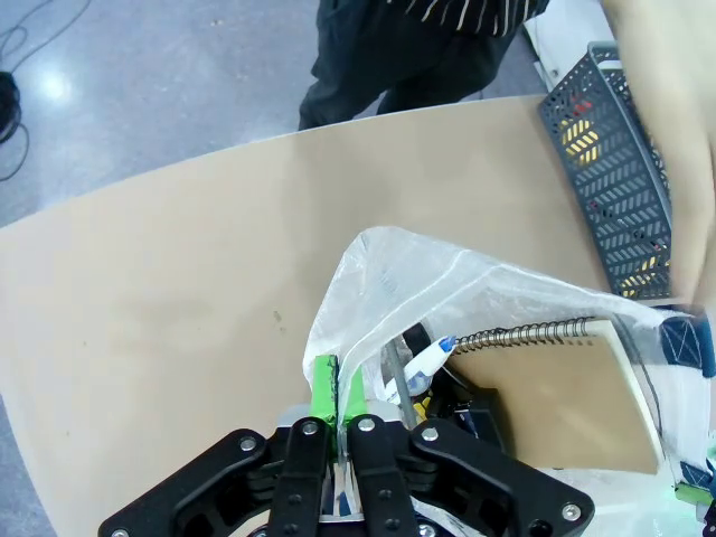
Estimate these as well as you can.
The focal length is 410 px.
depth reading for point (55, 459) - 294 millimetres
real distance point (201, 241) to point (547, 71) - 1794 millimetres
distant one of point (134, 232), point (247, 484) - Point (134, 232)
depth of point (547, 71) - 1543 millimetres
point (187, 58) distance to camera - 1310 millimetres
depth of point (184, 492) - 80 millimetres
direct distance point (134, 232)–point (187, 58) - 1320 millimetres
